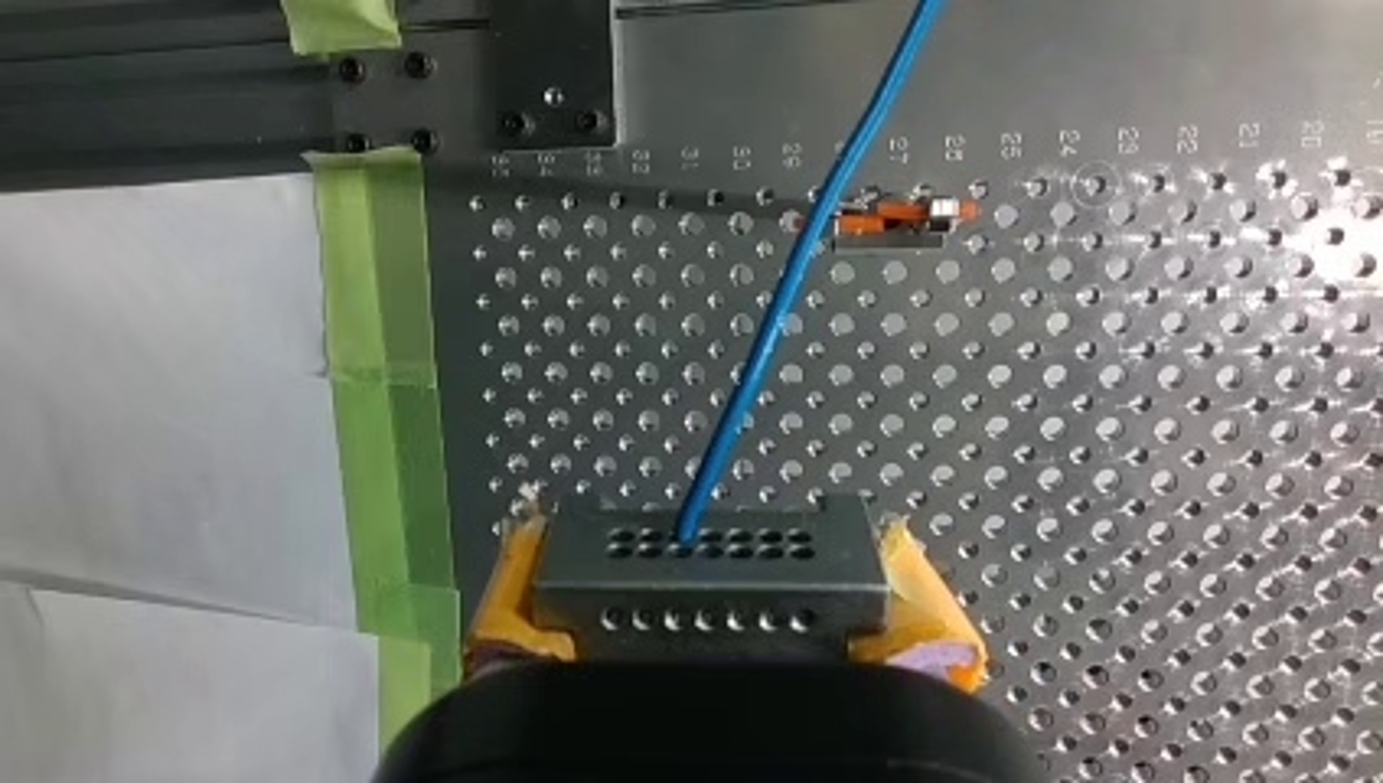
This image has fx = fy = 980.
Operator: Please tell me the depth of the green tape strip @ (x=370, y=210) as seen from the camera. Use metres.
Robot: 0.417
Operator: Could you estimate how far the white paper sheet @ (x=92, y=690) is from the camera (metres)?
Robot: 0.507
